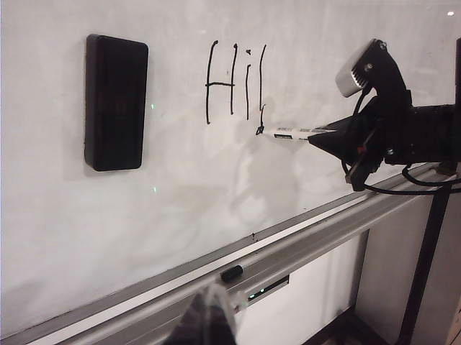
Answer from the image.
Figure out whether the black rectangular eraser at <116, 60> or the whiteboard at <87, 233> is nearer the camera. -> The black rectangular eraser.
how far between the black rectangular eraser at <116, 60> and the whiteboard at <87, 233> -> Approximately 0.187 metres.
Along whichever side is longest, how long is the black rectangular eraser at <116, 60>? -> Approximately 0.124 metres.
